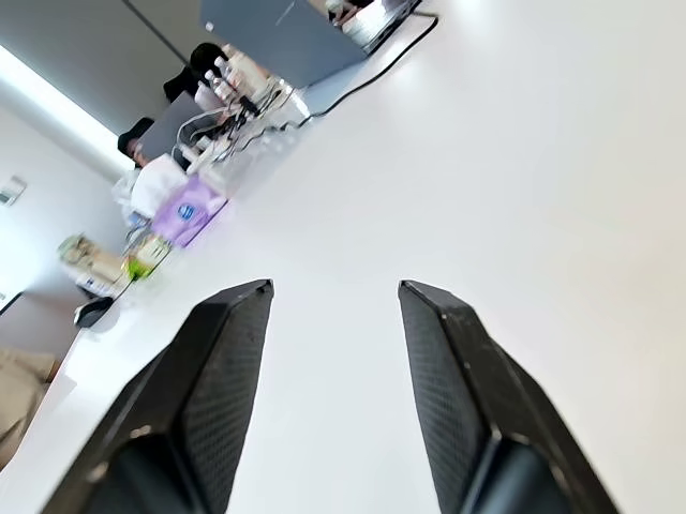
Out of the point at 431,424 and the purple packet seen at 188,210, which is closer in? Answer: The point at 431,424.
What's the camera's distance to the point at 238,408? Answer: 2.9 in.
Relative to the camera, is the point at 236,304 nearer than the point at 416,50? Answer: Yep.
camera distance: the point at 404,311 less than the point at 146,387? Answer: Nope.
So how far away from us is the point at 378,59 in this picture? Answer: 19.0 in.
